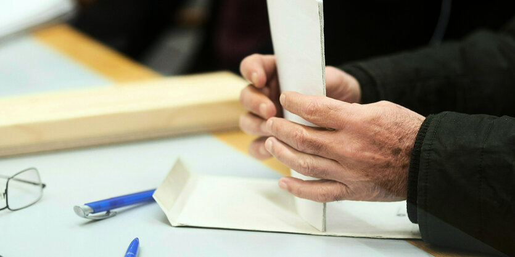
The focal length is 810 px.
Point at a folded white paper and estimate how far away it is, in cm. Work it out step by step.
Position in the image: (270, 208)
Edges: (153, 193), (416, 227)
Apparent span = √((416 − 153)² + (227 − 193)²) = 265 px
Real span ≈ 24.3 cm
Distance = focal length × real span / apparent span = 810 × 24.3 / 265 = 74.3 cm
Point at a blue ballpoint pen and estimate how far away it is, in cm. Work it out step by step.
Position in the image: (111, 204)
Edges: (76, 214), (155, 190)
Apparent span = √((155 − 76)² + (214 − 190)²) = 83 px
Real span ≈ 7.4 cm
Distance = focal length × real span / apparent span = 810 × 7.4 / 83 = 72.2 cm
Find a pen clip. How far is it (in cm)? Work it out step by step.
Position in the image: (89, 212)
Edges: (73, 210), (115, 215)
Apparent span = √((115 − 73)² + (215 − 210)²) = 42 px
Real span ≈ 3.8 cm
Distance = focal length × real span / apparent span = 810 × 3.8 / 42 = 73.3 cm
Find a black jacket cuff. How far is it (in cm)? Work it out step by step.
Position in the image: (415, 171)
Edges: (410, 220), (427, 116)
Apparent span = √((427 − 410)² + (220 − 116)²) = 105 px
Real span ≈ 8.7 cm
Distance = focal length × real span / apparent span = 810 × 8.7 / 105 = 67.1 cm
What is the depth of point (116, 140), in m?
0.916
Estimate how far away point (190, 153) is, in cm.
89.4
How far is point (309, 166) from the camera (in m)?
0.699
